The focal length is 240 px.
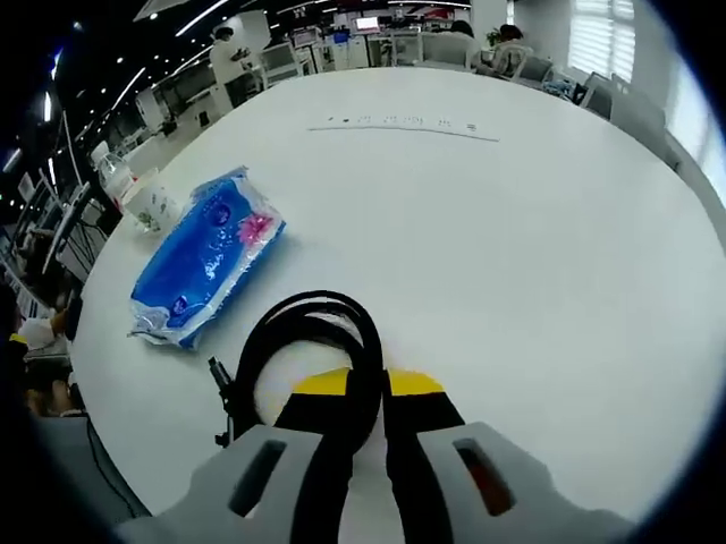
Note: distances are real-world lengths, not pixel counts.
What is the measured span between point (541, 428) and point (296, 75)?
2997 millimetres

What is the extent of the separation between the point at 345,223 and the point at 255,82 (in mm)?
3679

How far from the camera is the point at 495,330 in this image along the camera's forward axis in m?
0.172

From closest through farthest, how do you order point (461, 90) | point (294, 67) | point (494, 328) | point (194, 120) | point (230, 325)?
point (494, 328) → point (230, 325) → point (461, 90) → point (294, 67) → point (194, 120)

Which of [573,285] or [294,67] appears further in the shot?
[294,67]

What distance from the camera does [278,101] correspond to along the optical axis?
632 millimetres

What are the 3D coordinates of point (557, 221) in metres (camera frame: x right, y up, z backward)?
(0.236, 0.057, -0.224)

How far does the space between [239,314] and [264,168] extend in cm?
26.6

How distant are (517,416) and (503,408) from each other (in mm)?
16

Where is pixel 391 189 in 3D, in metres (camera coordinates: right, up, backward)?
(0.030, 0.094, -0.279)

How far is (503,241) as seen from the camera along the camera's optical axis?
21.8cm

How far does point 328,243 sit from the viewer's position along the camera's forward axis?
244mm

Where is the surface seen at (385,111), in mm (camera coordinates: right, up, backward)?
(38, 332, -432)

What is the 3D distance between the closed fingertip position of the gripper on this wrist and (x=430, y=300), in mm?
84

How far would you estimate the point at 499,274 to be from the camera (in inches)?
7.83

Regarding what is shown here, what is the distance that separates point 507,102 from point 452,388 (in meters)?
0.715

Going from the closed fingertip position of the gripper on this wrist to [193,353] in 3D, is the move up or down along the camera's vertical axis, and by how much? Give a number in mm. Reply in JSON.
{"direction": "down", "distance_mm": 34}

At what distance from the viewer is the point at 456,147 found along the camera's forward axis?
0.323 meters

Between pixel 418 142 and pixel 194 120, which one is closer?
pixel 418 142

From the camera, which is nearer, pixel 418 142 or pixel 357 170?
pixel 357 170

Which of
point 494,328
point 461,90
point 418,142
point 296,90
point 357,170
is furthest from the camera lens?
point 296,90

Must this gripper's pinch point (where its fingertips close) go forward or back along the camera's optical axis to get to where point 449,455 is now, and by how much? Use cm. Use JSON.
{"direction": "back", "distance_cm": 8.3}

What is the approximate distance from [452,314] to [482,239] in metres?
0.090

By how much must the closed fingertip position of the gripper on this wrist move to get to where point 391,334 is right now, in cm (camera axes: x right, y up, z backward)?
(0.8, 0.2, -5.6)

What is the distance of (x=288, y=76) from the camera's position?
6.262 ft

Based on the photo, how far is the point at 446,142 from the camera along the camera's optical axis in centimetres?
33.5

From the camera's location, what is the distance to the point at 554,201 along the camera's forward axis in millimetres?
243
